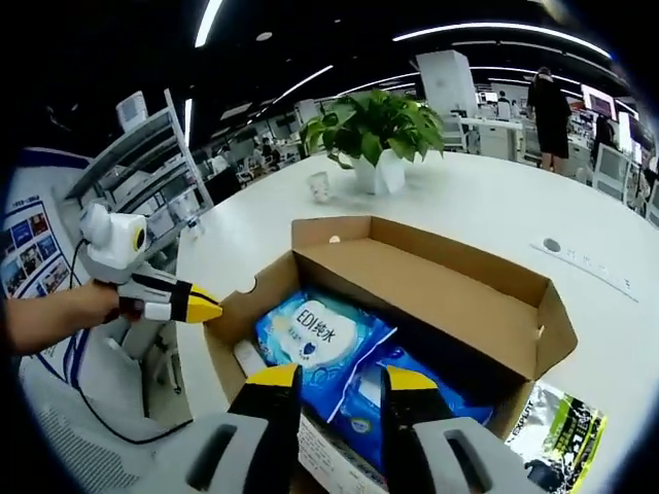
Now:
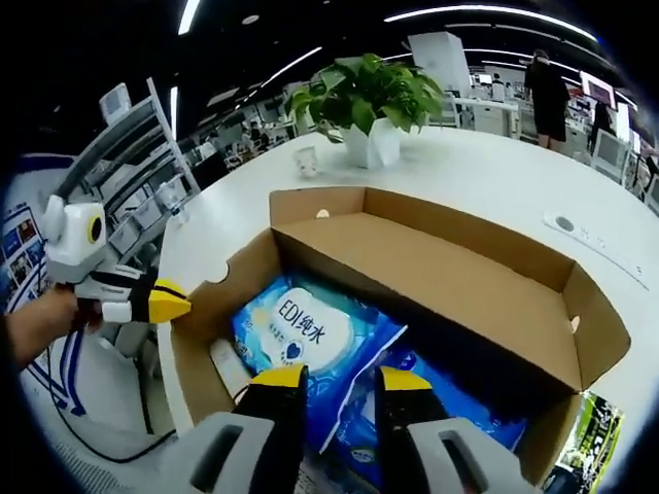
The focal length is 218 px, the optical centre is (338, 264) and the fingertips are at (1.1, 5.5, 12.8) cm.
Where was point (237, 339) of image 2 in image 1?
[259, 340]
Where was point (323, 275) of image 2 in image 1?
[334, 290]
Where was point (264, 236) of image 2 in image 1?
[286, 257]
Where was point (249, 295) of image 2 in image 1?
[271, 305]
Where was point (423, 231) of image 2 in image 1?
[419, 255]
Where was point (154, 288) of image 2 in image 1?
[191, 294]
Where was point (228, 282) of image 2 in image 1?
[254, 293]
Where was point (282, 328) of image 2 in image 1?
[300, 332]
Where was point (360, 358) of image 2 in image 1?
[360, 352]
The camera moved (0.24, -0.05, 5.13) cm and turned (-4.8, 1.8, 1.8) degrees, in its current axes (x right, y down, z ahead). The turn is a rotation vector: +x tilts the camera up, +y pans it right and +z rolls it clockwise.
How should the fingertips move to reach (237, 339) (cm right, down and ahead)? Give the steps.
Same point in image 1: (259, 340)
Lens distortion: too large to triangulate
Depth ~ 20.3 cm
Right of the camera ~ -10.7 cm
Down from the camera ~ 7.9 cm
Offset = (right, down, depth) - fingertips = (-10.7, 7.9, 20.3) - (1.1, 5.5, 12.8) = (-11.8, 2.4, 7.5) cm
Between the fingers? no
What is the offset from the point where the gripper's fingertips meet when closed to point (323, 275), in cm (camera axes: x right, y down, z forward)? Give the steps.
Same point in image 1: (334, 290)
Lens distortion: small
Without the rotation = (334, 290) rotated by (4.8, -1.8, -1.8) degrees = (328, 272)
Disparity in x = 328 - 323 = 5 px, too small to triangulate
Depth ~ 19.0 cm
Right of the camera = (x - centre x) * depth / focal length = (323 - 338) * 19.0 / 218 = -1.3 cm
Down from the camera = (y - centre y) * depth / focal length = (275 - 264) * 19.0 / 218 = 1.0 cm
Offset = (right, down, depth) - fingertips = (-1.3, 1.0, 19.0) - (1.1, 5.5, 12.8) = (-2.4, -4.5, 6.2) cm
Between the fingers? no
